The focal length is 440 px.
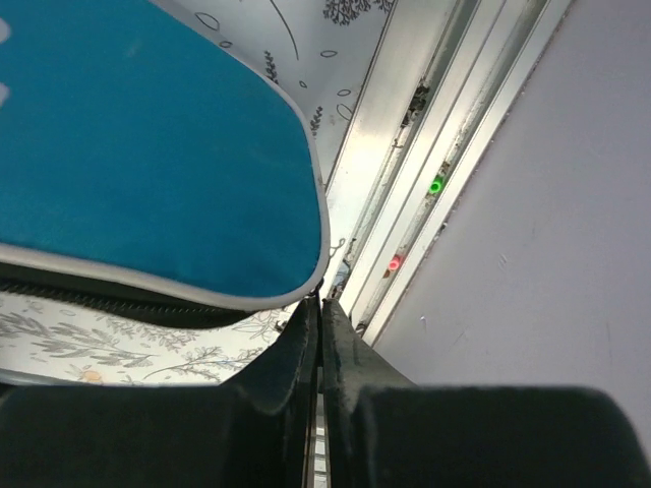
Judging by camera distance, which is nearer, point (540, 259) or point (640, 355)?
point (640, 355)

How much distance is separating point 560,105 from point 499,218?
54mm

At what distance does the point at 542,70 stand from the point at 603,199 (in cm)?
7.1

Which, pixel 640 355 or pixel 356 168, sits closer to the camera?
pixel 640 355

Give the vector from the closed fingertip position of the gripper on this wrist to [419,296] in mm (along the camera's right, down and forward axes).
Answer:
(60, 13, 126)

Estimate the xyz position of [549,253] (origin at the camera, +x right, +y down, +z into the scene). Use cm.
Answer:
(8.8, 0.4, 17.2)

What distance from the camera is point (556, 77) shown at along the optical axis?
182 mm

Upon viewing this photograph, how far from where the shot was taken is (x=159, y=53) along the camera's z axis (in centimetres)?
13.5

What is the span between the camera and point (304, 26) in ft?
0.506

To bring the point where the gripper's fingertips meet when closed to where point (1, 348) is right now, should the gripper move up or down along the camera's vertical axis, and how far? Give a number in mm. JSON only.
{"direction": "down", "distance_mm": 45}

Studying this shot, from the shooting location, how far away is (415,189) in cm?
22.5

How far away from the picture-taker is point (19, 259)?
83mm

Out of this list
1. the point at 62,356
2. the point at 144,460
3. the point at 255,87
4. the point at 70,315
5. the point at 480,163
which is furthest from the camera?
the point at 62,356

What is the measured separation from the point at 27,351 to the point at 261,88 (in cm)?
23.4

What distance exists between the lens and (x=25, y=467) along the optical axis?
0.030 metres

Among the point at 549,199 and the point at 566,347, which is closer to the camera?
the point at 566,347

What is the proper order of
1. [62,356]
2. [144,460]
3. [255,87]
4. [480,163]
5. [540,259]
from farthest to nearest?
[62,356]
[480,163]
[540,259]
[255,87]
[144,460]

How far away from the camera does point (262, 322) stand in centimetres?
25.4

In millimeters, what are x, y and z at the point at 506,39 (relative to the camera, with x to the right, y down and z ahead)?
(73, -83, 177)

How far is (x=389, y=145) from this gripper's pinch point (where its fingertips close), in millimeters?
82

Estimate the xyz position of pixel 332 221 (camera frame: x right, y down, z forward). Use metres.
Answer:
(0.003, -0.011, 0.220)

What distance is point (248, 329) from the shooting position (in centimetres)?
25.8

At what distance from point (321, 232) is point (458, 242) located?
0.128m

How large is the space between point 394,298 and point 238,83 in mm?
185

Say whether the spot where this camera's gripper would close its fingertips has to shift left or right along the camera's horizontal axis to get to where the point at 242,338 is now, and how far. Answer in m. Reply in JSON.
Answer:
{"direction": "left", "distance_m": 0.048}

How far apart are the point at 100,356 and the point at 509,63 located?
0.278 m

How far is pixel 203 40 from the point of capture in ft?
0.495
